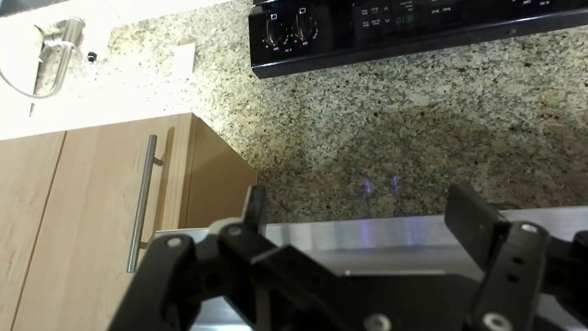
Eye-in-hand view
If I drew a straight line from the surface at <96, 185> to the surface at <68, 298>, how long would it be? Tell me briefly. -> The Euclidean distance from the surface at <96, 185> to the surface at <68, 298> measures 17.2 cm.
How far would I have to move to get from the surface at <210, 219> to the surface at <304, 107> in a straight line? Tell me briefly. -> The 3D distance between the surface at <210, 219> and the surface at <304, 107> comes to 39.9 cm.
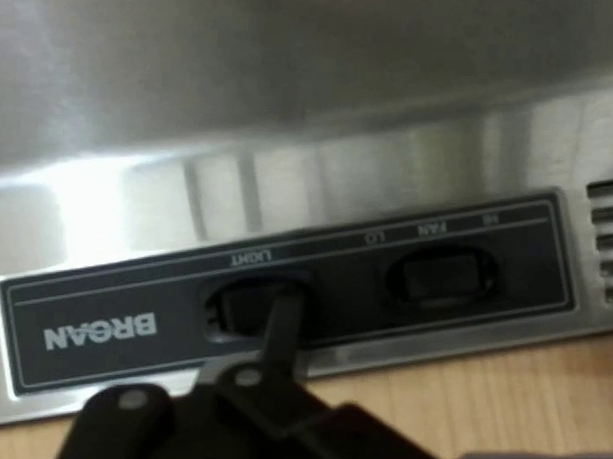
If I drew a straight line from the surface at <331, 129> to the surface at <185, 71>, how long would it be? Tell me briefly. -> The Euclidean distance from the surface at <331, 129> to the surface at <185, 71> measures 3.9 cm.
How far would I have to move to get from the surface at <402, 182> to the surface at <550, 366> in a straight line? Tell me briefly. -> The 3D distance between the surface at <402, 182> and the surface at <550, 366> comes to 5.9 cm.
